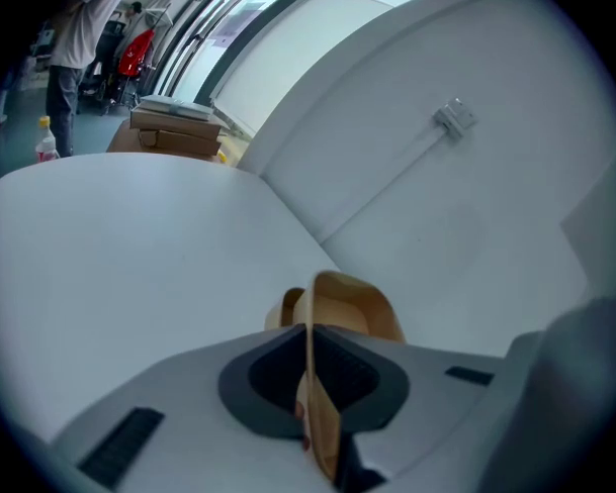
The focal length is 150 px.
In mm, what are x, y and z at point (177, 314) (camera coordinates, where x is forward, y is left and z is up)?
(116, 130, -67)

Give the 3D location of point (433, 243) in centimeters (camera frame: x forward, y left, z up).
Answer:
(34.2, -33.7, 0.8)

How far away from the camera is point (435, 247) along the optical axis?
0.342m

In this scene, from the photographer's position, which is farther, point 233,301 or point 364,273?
point 364,273

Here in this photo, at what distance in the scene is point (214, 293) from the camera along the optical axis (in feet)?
0.522

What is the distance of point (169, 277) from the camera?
131 millimetres

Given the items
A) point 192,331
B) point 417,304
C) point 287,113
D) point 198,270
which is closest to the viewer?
point 192,331

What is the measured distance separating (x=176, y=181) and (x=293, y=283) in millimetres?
278

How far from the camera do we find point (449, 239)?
32.2 cm

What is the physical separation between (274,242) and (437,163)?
17.07 inches

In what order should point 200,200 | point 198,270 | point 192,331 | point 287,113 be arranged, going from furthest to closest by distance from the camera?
point 287,113, point 200,200, point 198,270, point 192,331

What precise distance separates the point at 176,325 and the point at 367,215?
427mm

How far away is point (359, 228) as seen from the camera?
15.87 inches

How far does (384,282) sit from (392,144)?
1.233 feet

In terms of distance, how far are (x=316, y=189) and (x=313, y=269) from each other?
22.4 cm

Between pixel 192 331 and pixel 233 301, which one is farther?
pixel 233 301

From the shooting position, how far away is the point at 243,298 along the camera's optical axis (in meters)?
0.181

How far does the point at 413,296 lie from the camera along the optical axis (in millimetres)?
399

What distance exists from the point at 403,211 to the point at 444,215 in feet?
0.377

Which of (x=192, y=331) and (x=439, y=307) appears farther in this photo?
(x=439, y=307)

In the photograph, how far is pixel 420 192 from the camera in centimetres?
32.0

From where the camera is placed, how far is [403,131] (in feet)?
0.940

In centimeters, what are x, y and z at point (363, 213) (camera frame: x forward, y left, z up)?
(38.8, -14.8, 8.8)
